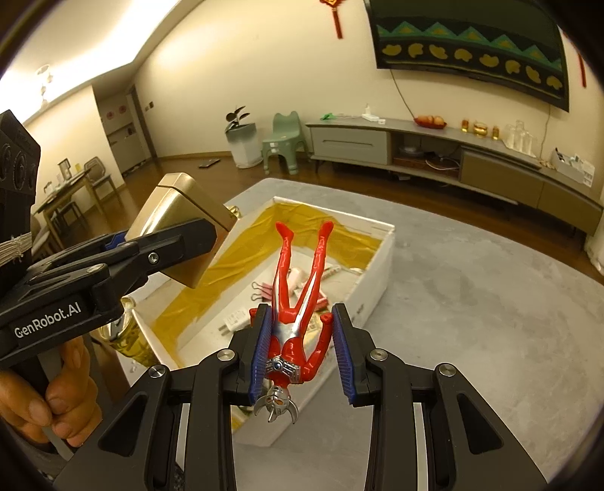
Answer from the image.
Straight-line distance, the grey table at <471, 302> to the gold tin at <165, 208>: 41.8 cm.
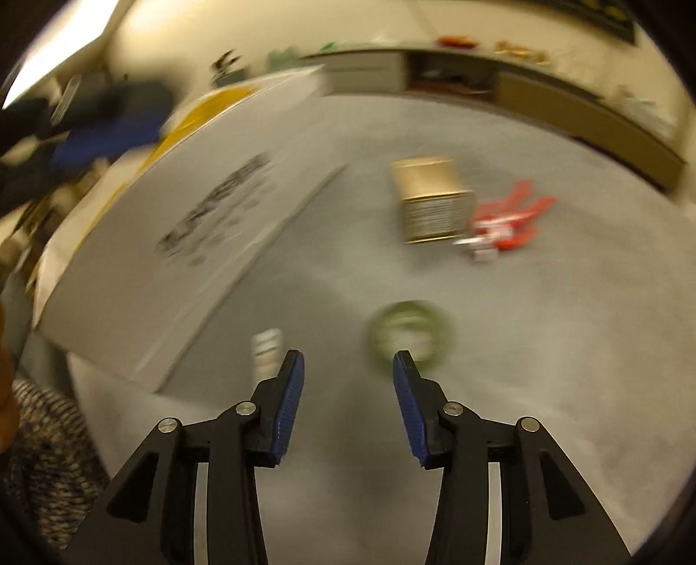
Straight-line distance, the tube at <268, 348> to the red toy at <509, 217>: 21.1 cm.
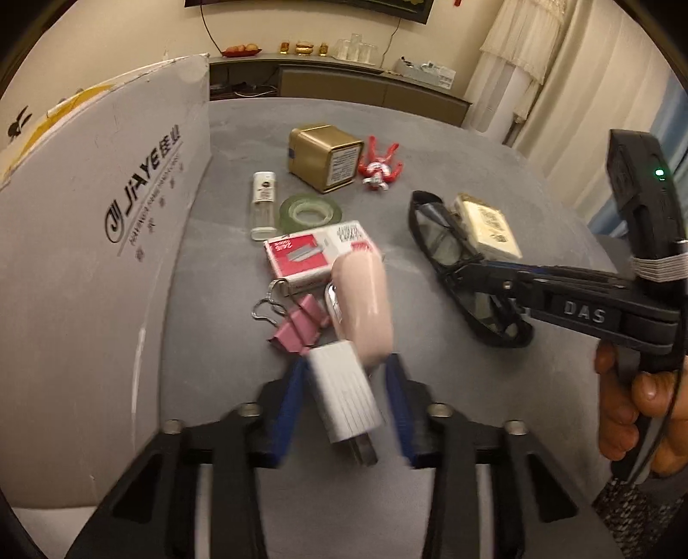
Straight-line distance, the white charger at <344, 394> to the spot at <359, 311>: 3.9 cm.
